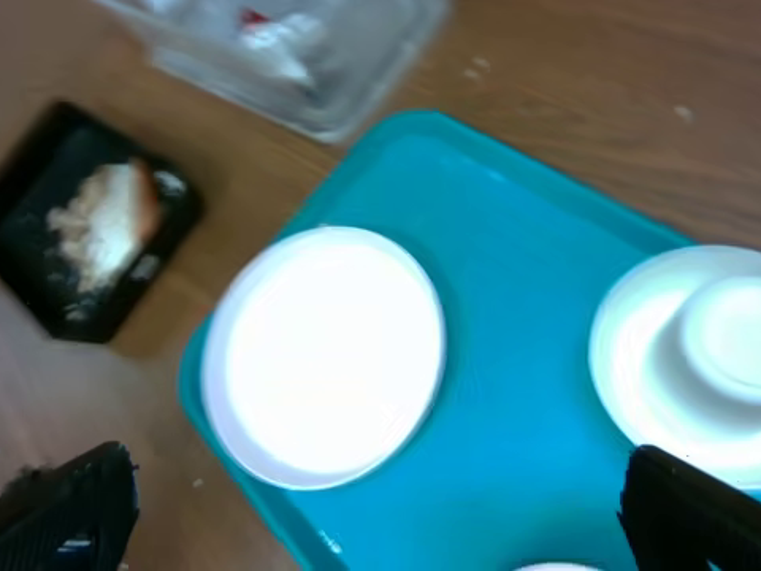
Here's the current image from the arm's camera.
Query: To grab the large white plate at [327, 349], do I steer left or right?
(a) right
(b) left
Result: (b) left
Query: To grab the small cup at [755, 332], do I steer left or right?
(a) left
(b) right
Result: (b) right
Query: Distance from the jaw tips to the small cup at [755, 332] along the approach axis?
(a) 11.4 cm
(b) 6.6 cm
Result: (a) 11.4 cm
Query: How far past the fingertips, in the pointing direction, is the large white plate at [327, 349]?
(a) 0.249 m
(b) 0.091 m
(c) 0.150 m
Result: (a) 0.249 m
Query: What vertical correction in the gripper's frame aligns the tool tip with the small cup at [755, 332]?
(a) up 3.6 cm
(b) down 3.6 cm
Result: (b) down 3.6 cm
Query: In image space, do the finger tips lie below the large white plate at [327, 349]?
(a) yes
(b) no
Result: (a) yes
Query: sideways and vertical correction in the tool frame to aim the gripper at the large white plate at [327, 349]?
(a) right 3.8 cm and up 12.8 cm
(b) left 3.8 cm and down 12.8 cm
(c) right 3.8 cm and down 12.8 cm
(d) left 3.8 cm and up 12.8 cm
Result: (b) left 3.8 cm and down 12.8 cm
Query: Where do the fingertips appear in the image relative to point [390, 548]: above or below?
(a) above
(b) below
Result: (a) above
